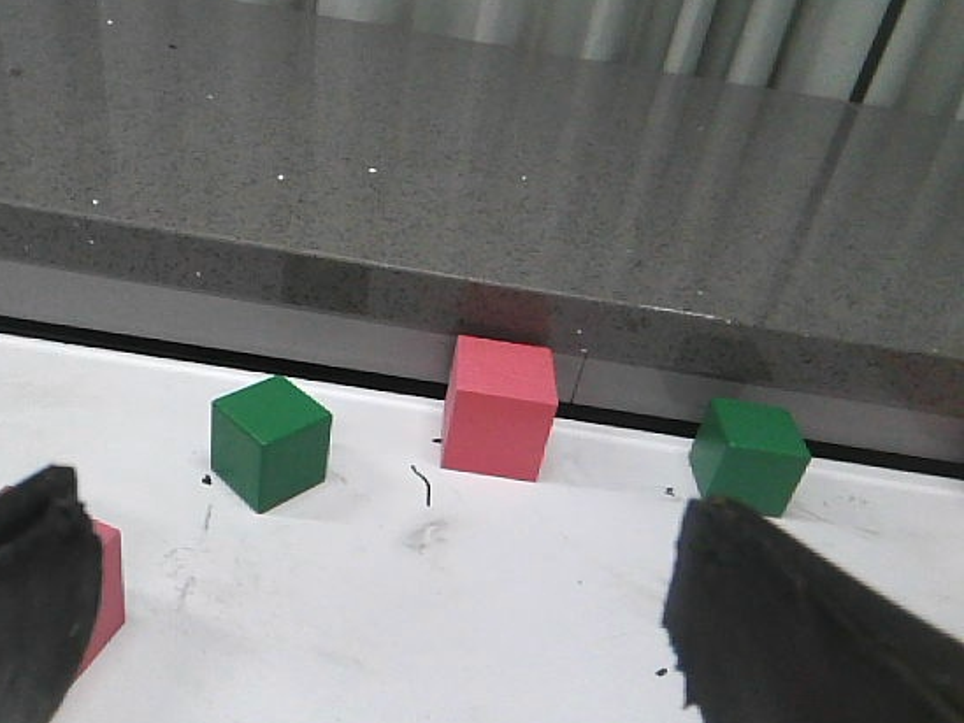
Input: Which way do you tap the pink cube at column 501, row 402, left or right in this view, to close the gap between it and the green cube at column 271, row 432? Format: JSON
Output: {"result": "left"}
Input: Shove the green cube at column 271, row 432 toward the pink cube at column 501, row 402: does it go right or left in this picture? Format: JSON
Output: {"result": "right"}
